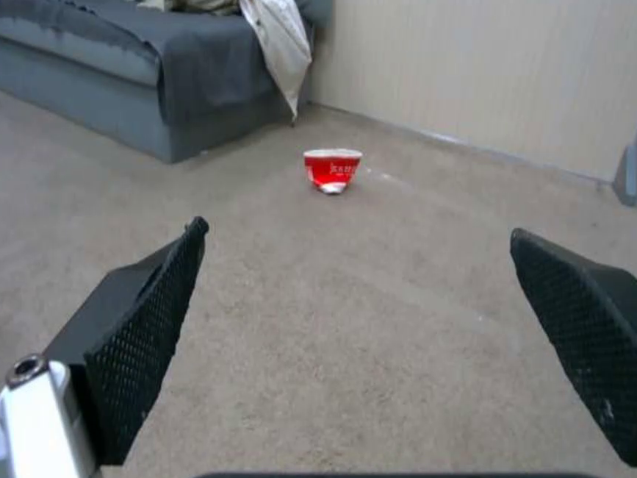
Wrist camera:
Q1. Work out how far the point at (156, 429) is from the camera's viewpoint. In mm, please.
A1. 452 millimeters.

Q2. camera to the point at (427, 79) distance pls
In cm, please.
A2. 131.7 centimeters.

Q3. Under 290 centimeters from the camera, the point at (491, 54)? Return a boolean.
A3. True

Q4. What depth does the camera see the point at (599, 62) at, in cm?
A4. 105.4 centimeters.

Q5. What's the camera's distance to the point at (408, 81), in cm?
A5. 135.1 centimeters.

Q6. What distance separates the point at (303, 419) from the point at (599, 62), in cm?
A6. 120.2 centimeters.

